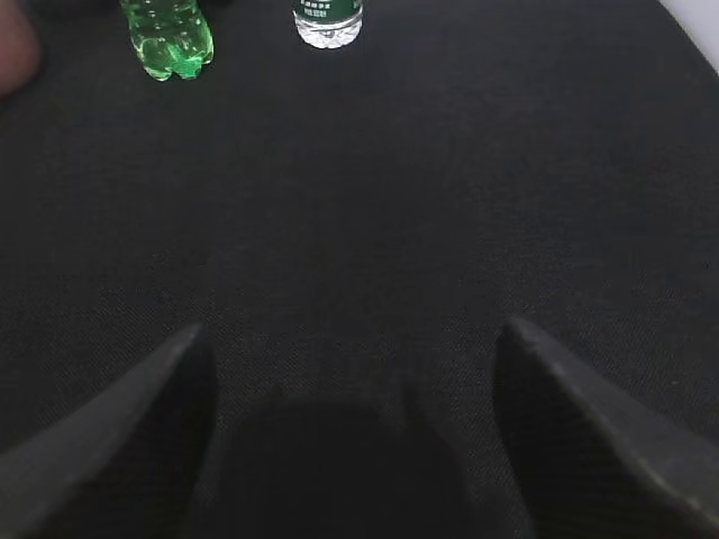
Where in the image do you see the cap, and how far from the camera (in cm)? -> This photo doesn't show any cap.
